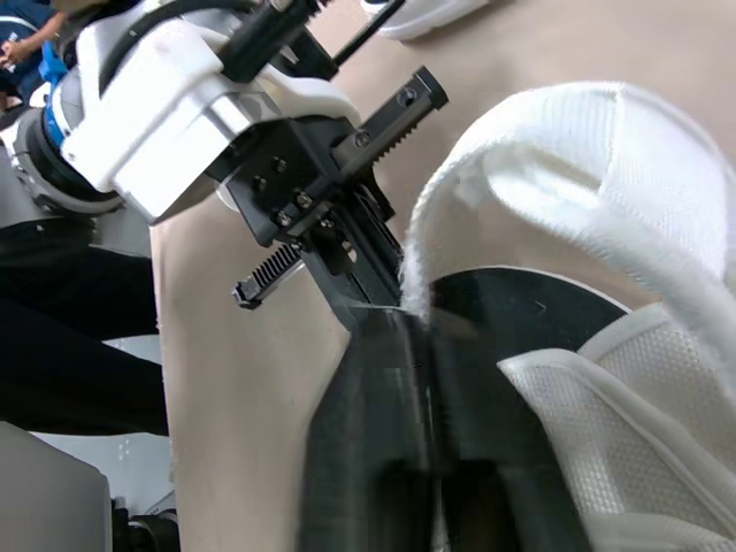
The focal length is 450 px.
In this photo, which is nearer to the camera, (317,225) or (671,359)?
(671,359)

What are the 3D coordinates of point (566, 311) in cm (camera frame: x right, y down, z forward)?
(6.2, 1.1, 14.1)

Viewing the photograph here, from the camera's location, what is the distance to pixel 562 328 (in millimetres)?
140

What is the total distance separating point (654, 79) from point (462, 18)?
0.118 m

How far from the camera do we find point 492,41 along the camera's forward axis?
22.3 centimetres

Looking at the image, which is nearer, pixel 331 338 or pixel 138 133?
pixel 138 133

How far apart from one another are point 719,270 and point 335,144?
126 millimetres

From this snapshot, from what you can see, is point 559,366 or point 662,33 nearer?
point 559,366

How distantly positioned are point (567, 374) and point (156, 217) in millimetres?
130

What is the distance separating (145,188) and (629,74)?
174 mm

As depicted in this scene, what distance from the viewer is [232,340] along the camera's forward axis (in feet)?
0.841

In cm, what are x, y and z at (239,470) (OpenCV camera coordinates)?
(-6.1, 9.4, 21.8)

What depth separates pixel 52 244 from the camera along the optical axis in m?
0.286

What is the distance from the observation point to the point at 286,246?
0.188 m

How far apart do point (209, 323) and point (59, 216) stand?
107 mm

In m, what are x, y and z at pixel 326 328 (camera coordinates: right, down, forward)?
(-0.019, 0.025, 0.217)

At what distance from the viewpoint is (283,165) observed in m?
0.159

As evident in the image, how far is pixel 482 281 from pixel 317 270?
0.192ft

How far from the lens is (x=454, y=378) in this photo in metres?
0.067

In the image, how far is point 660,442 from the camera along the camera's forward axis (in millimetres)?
113

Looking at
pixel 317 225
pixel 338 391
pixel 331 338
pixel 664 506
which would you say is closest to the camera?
pixel 338 391

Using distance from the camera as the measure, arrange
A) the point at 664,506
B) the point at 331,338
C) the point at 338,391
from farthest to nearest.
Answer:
the point at 331,338, the point at 664,506, the point at 338,391

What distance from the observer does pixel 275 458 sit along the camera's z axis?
207 mm
